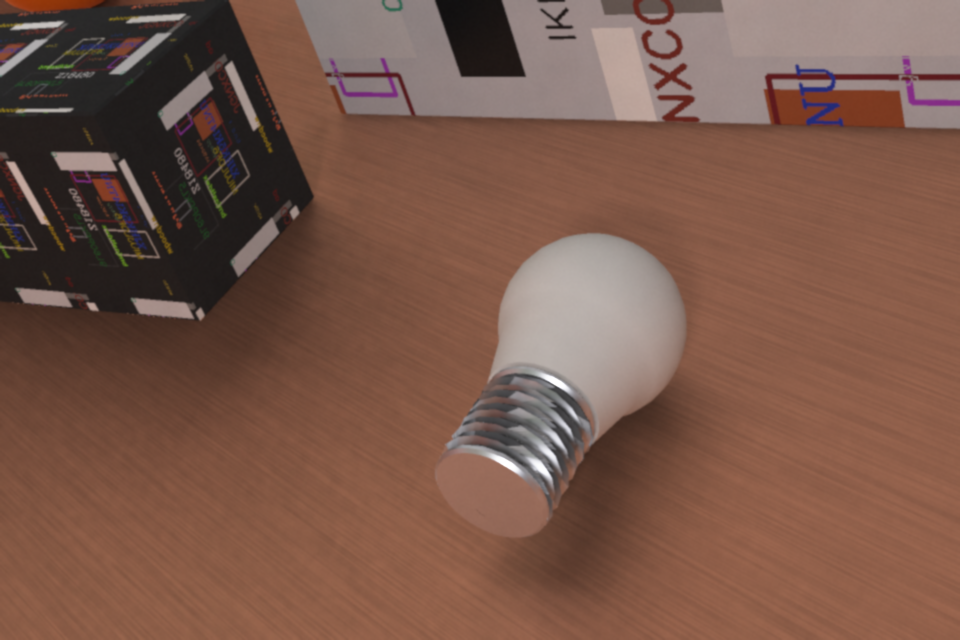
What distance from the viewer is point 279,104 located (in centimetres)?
52.0

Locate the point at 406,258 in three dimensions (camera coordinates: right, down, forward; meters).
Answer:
(-0.021, -0.018, 0.408)

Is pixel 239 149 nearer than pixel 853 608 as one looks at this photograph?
No

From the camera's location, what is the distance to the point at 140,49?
1.316ft

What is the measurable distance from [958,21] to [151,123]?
0.21 metres

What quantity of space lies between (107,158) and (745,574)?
20.7 centimetres

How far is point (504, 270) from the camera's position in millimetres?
388

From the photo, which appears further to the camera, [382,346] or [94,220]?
[94,220]

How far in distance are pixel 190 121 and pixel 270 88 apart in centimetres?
13.2

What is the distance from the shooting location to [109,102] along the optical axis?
0.38 metres

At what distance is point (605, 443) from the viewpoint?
0.32 metres

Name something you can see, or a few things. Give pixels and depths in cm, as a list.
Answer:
- bulb (561, 377): 29.3 cm

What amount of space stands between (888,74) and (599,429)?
0.14 m

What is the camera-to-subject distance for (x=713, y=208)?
382 mm

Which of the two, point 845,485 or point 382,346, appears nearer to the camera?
point 845,485

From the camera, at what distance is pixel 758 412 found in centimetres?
31.3

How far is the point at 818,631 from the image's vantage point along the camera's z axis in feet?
0.86

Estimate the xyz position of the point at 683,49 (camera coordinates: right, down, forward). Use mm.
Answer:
(57, -76, 404)
